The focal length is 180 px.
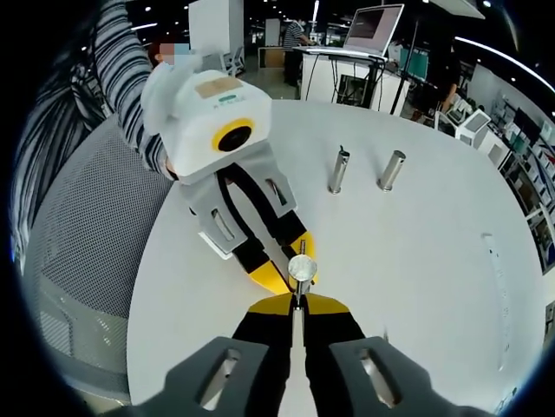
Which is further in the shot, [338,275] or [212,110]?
[338,275]

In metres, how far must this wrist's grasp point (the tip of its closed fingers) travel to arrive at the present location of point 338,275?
0.074

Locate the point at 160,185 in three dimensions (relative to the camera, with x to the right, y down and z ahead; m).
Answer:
(-0.211, -0.045, 0.247)

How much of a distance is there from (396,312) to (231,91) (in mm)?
238

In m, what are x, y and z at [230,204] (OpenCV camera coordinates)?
(-0.045, -0.006, 0.137)

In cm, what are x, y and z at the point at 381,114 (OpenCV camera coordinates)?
(28.4, -30.3, 45.5)

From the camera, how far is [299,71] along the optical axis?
2.779m

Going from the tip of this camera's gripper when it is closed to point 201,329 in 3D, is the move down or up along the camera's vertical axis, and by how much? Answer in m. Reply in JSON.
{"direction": "down", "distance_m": 0.054}

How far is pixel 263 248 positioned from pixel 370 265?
0.126 meters

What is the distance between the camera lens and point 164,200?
253 millimetres

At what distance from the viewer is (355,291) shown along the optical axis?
0.559ft

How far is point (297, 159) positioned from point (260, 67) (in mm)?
5361

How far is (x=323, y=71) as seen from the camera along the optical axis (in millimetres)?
1458

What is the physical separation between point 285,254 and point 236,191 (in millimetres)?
132

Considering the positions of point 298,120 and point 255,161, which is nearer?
point 255,161

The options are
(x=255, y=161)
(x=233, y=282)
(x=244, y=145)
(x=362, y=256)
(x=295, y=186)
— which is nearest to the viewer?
(x=244, y=145)

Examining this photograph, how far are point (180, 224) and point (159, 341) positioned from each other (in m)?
0.151

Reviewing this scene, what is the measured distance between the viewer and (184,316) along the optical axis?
14.5 centimetres

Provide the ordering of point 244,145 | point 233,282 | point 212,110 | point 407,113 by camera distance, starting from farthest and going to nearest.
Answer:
point 407,113
point 233,282
point 244,145
point 212,110

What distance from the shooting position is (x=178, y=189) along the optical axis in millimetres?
246

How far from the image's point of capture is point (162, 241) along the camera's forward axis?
0.635ft

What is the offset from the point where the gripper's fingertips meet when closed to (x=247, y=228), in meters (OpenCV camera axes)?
(-0.036, -0.049, 0.013)

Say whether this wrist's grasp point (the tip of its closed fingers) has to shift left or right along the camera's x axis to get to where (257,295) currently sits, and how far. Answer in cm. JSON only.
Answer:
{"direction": "left", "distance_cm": 3.5}

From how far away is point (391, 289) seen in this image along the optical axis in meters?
0.169

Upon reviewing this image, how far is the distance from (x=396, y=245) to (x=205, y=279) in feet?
0.750

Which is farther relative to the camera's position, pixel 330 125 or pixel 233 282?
pixel 330 125

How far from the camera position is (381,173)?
28.1cm
